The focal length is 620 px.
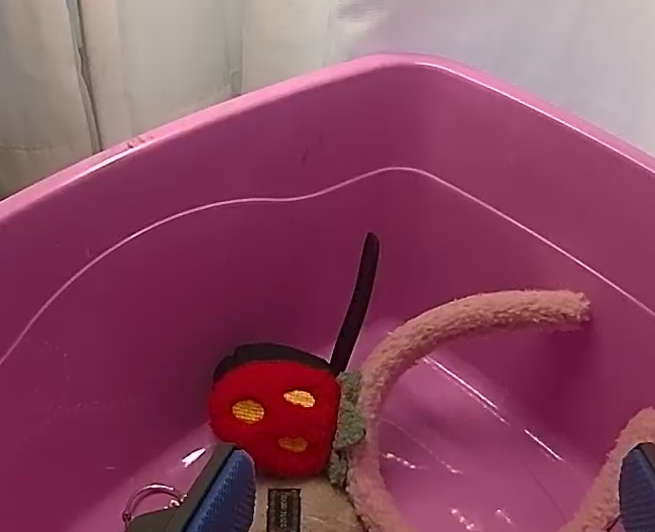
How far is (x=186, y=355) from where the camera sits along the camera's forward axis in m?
0.315

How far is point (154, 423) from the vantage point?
1.051ft

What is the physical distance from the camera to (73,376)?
0.885 ft

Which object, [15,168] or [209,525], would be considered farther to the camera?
[15,168]

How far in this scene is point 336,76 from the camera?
297 mm

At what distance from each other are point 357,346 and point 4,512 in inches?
9.39

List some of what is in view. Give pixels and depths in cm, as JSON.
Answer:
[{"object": "beige plush pouch", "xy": [303, 523], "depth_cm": 27.0}, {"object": "fuzzy pink headband", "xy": [466, 314], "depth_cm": 29.6}]

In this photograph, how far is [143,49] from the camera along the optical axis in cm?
46.2

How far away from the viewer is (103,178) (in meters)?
0.241

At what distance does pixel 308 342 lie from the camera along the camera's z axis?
37.6 centimetres

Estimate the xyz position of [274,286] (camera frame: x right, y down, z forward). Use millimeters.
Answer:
(-29, 11, 336)

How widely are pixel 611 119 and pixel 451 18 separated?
10.3 cm

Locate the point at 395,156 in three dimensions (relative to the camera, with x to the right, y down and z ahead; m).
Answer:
(0.037, -0.061, 0.341)

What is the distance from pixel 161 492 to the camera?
1.060 ft

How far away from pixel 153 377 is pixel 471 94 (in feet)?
0.707

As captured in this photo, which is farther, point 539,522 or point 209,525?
point 539,522

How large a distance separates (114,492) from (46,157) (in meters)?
0.295

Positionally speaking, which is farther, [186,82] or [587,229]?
[186,82]
